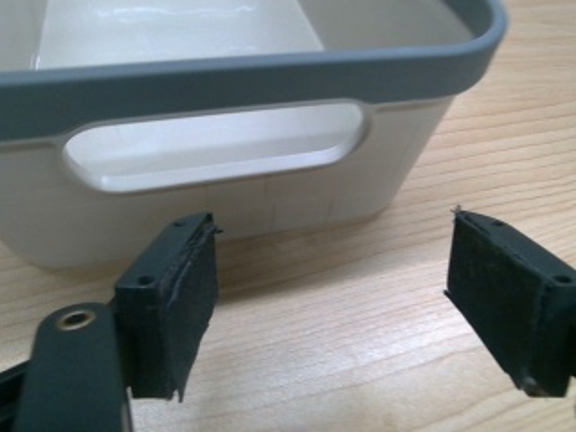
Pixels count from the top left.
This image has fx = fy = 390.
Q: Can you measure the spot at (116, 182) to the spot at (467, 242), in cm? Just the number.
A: 10.1
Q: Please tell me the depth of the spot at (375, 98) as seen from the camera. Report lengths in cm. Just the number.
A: 11.1
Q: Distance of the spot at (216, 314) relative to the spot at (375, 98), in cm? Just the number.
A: 9.7
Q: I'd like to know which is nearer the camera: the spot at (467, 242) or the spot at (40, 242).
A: spot at (467, 242)
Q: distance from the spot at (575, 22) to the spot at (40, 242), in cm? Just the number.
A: 42.8
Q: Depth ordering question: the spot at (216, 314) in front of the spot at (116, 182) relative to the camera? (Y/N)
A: N.
